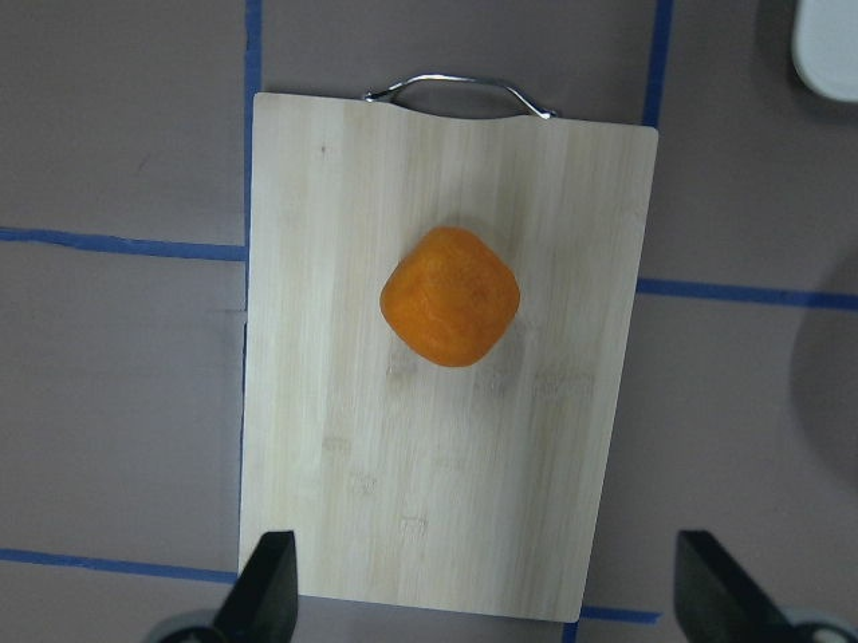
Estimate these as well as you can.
Please estimate how far the orange located at x=451, y=295 lies ahead of the gripper tips along its pointing axis.

0.16 m.

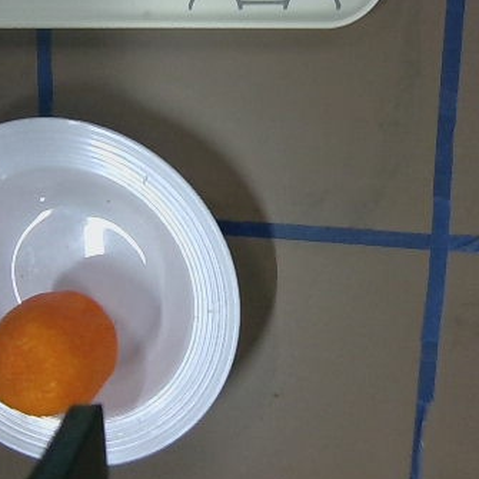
Please estimate how far the orange located at x=53, y=348 lies ahead of the gripper tips along its pointing axis.

0.20 m.

